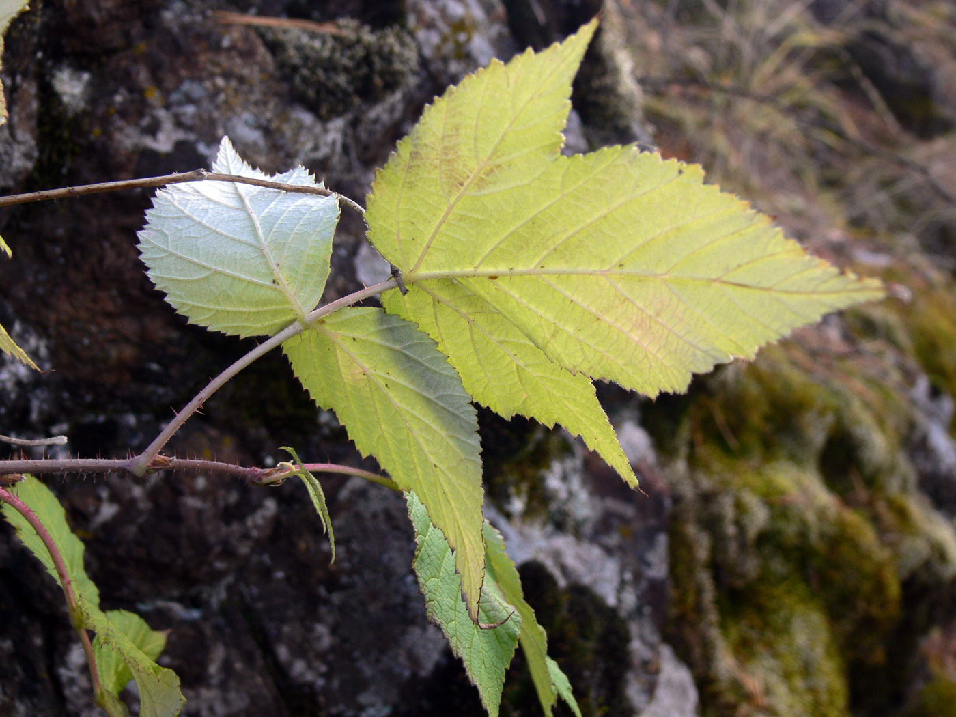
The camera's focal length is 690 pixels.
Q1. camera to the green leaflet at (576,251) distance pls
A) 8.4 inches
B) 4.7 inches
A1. B

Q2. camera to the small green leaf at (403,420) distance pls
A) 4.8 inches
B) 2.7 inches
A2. A

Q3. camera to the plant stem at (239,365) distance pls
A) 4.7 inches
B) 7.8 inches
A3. A

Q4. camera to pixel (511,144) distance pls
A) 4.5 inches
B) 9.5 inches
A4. A

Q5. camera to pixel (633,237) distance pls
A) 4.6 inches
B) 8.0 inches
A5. A

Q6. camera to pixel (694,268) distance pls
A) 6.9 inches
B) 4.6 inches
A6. B

